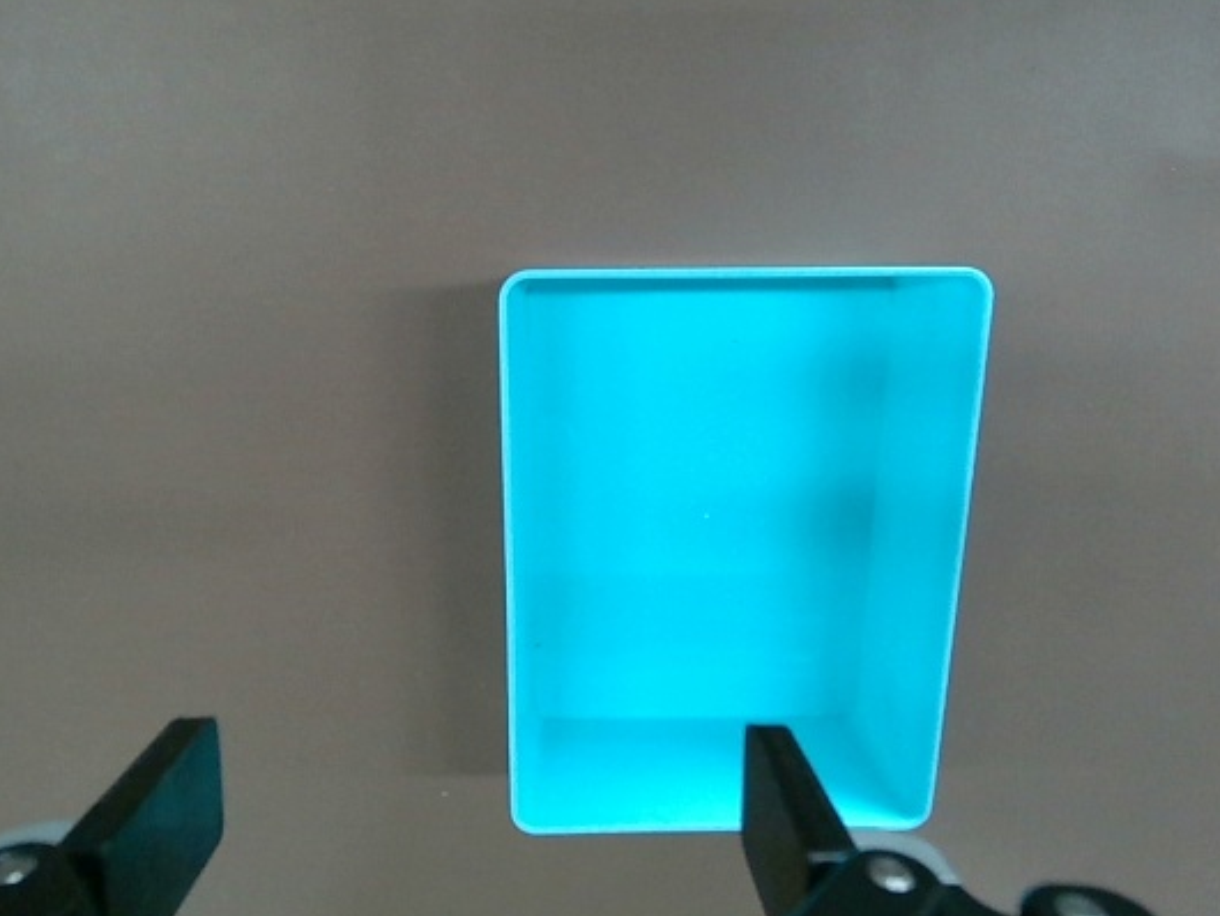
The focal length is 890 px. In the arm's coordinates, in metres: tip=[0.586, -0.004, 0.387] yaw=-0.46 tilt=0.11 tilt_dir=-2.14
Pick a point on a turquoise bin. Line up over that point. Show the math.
Turquoise bin: at (740, 445)
Where the gripper would land: (532, 377)
Error right in the picture: about 0.127 m
Error up in the picture: about -0.045 m
Picture right, in the arm's axes = (cos(yaw), sin(yaw)) = (cos(-0.46), sin(-0.46)) = (0.896, -0.444)
Picture up, in the arm's axes = (-sin(yaw), cos(yaw)) = (0.444, 0.896)
Move = error right * picture right + error up * picture up = 0.127 * (0.896, -0.444) + (-0.045) * (0.444, 0.896) = (0.094, -0.097) m
Target = tip + move = (0.586, -0.004) + (0.094, -0.097) = (0.680, -0.101) m
Distance to move = sqrt(0.094^2 + (-0.097)^2) = 0.135 m
Lined up before the move (within 0.02 m)? 0.135 >= 0.02, so no
